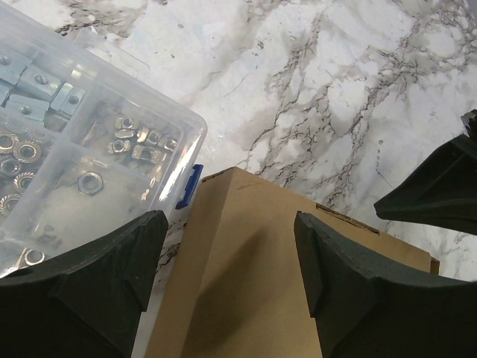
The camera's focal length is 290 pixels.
Query: Does 10 cm of forward motion undershoot the box at (x=98, y=149), in terms of where the gripper's fingertips end up?
Result: nope
Query: which way should the box at (x=98, y=149) move sideways to be horizontally centered in the image? one word please.
Result: right
Query: Determine if the cardboard at (x=234, y=302) sits right or left of the box at (x=98, y=149) in the picture.
Result: right
Query: Which vertical direction in the image is the box at (x=98, y=149) from the cardboard at (x=234, y=302)? Answer up or down.
Result: up
